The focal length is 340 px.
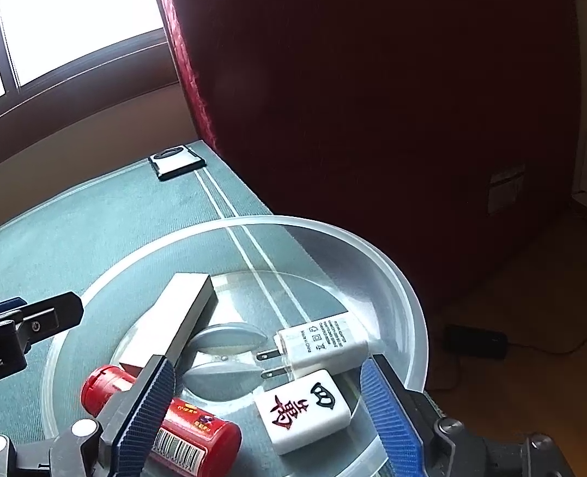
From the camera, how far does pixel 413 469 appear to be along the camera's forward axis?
0.211ft

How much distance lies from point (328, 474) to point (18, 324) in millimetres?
157

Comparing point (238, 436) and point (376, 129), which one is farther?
point (376, 129)

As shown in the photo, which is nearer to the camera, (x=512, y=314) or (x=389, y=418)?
(x=389, y=418)

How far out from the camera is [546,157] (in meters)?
1.05

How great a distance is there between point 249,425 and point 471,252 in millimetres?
1056

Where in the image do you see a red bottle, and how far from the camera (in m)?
[203,438], 0.124 m

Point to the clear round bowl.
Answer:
[404,307]

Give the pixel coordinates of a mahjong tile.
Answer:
[303,411]

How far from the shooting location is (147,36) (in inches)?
29.32

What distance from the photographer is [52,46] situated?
25.03 inches

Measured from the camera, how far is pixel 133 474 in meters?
0.06

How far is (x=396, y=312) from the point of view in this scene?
0.574ft

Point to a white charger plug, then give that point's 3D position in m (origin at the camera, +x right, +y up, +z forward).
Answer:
[322, 340], at (0.016, -0.054, 0.172)

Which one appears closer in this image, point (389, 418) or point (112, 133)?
point (389, 418)

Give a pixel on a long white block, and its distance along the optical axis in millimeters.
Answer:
(181,318), 205 millimeters

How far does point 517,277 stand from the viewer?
1.10 metres

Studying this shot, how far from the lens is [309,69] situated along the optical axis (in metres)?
0.58

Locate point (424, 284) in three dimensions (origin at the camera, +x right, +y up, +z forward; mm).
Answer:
(399, -133, 962)

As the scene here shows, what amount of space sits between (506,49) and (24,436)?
4.195ft

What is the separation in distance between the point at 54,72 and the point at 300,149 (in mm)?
712

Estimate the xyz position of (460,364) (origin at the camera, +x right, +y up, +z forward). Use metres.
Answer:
(0.510, -0.363, 0.870)
